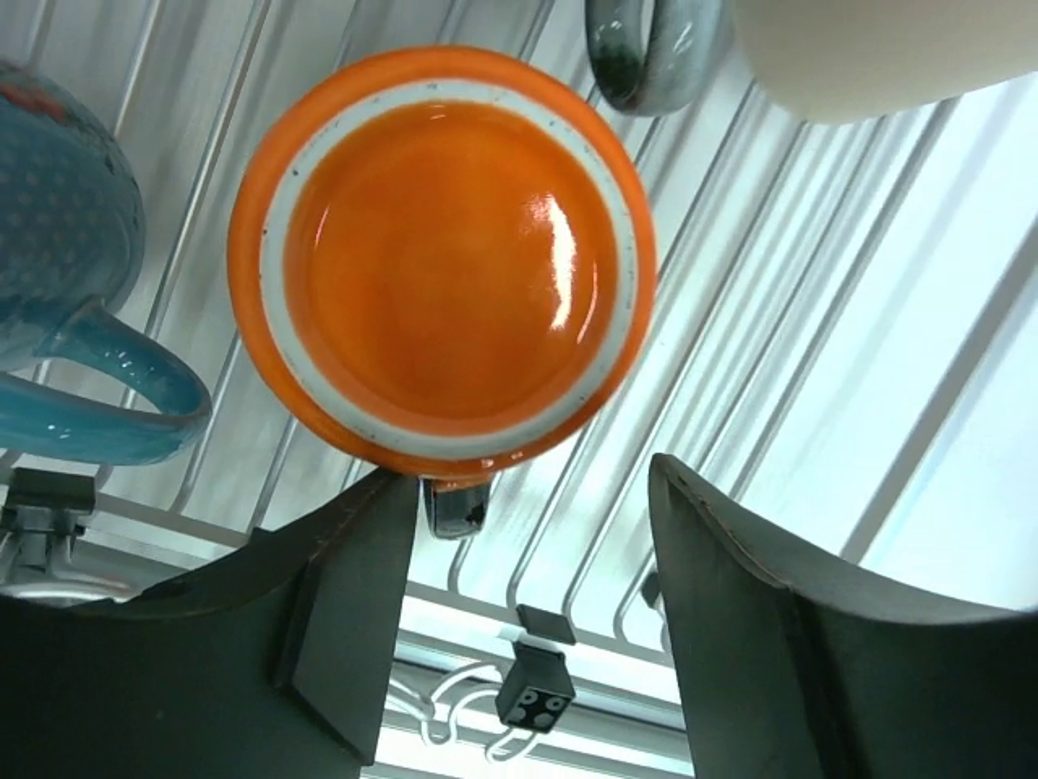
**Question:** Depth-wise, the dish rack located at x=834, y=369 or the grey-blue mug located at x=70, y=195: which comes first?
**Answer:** The grey-blue mug

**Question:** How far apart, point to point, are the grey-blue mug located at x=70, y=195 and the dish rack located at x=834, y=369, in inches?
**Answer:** About 11.5in

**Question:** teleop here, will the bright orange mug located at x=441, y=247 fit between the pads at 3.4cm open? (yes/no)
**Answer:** No

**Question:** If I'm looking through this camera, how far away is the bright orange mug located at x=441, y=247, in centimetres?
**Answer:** About 12.1cm

